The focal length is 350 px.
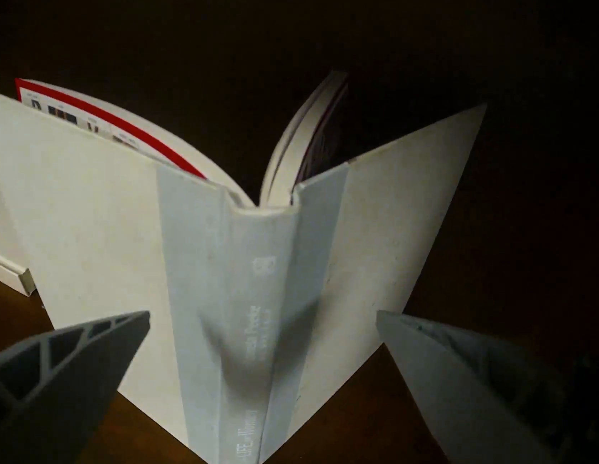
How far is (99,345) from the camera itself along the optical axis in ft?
0.26

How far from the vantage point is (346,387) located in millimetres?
306

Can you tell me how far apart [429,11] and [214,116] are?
198 mm

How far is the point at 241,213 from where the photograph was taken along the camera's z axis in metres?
0.10

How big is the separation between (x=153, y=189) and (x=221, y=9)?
22.4cm

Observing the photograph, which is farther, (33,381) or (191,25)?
(191,25)

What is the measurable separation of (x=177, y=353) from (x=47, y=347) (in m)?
0.10

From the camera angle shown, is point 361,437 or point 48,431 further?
point 361,437

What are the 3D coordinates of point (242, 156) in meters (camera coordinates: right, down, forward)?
(-0.054, -0.074, 0.334)

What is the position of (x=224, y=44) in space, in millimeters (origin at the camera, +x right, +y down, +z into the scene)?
(-61, -157, 275)

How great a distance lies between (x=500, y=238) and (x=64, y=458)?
0.34 m

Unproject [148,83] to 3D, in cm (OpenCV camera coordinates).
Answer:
(-14.6, -14.6, 31.5)

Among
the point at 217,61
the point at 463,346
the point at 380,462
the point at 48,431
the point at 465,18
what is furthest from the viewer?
the point at 217,61

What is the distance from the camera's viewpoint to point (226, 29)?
0.27 m

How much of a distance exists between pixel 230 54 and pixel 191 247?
22.5 cm

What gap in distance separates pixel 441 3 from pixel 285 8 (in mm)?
111

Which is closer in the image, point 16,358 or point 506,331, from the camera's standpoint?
point 16,358

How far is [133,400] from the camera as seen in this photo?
25.7cm

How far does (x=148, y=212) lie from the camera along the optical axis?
11.5 centimetres

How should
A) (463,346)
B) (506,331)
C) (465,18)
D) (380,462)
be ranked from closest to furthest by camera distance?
(463,346) < (465,18) < (380,462) < (506,331)

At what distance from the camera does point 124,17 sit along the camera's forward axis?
0.28 m

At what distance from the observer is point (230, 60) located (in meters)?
0.28

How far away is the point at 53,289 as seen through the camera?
215 millimetres
